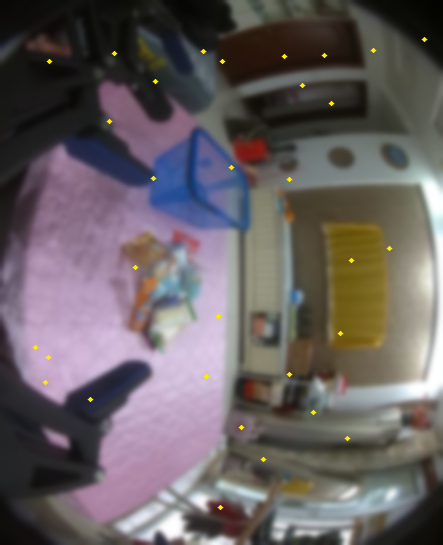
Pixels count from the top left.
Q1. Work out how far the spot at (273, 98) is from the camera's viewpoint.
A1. It's about 2.9 meters away.

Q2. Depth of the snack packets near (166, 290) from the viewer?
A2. About 0.4 meters.

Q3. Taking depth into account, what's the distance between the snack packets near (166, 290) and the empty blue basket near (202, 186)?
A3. Estimated: 0.3 meters.

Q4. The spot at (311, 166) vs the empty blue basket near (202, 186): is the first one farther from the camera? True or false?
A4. True.

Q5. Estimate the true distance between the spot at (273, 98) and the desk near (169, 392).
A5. Around 4.7 meters.

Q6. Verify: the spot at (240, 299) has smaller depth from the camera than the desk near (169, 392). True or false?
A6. False.

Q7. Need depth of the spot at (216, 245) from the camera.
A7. Its depth is about 0.6 meters.

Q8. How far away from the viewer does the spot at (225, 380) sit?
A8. Approximately 1.5 meters.

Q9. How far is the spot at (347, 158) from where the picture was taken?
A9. The depth is 1.6 meters.

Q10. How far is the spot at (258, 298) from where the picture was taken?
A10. Somewhere near 1.8 meters.

